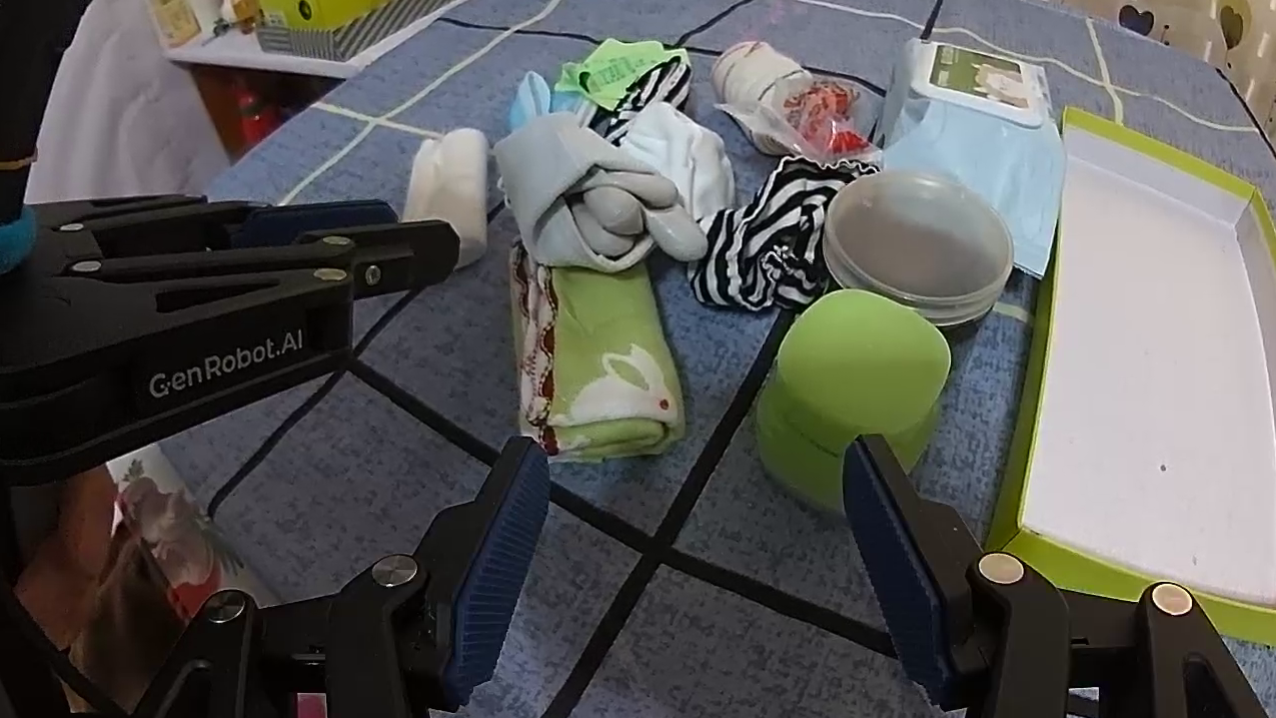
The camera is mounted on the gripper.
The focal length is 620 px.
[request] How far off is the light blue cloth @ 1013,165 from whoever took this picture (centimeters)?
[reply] 23 cm, roughly.
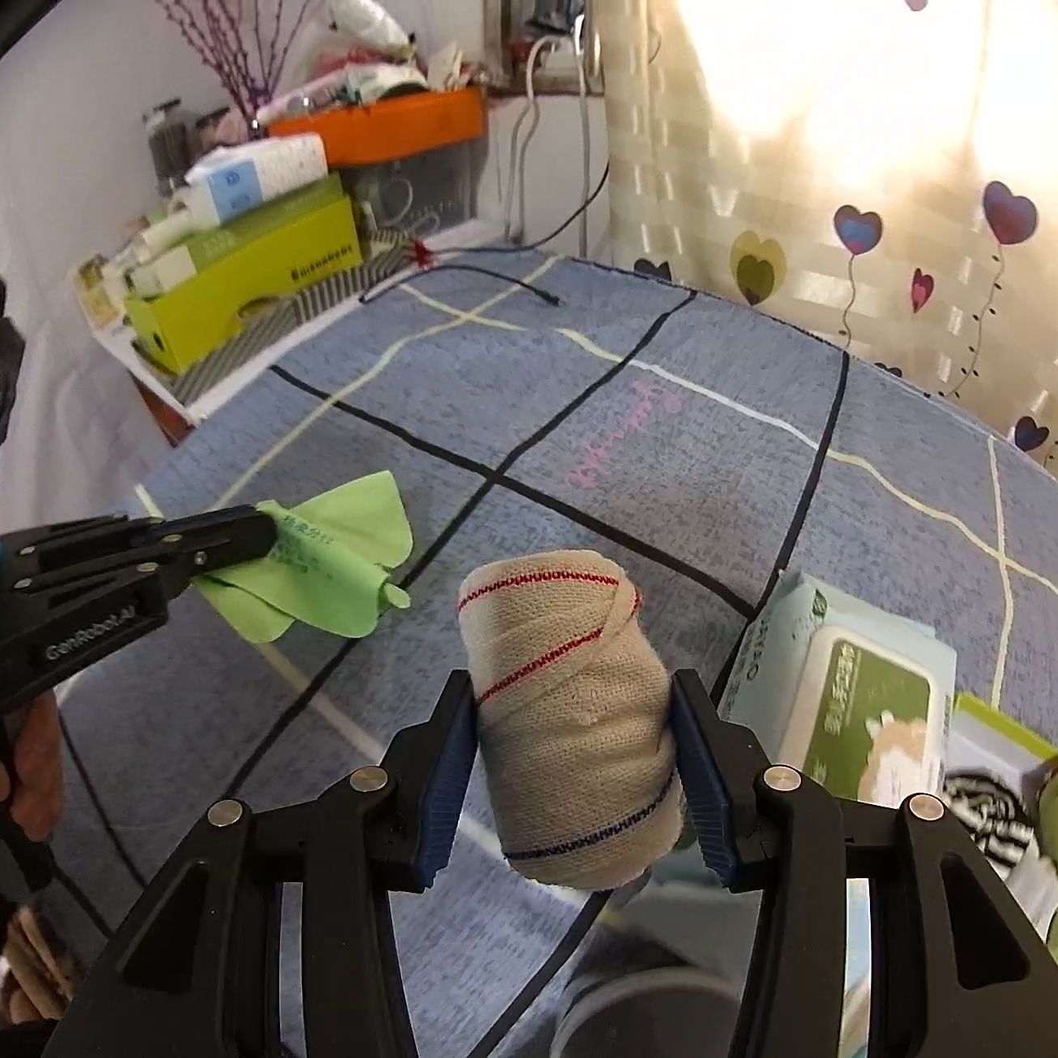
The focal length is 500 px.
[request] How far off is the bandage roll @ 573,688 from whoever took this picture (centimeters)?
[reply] 10 cm, roughly.
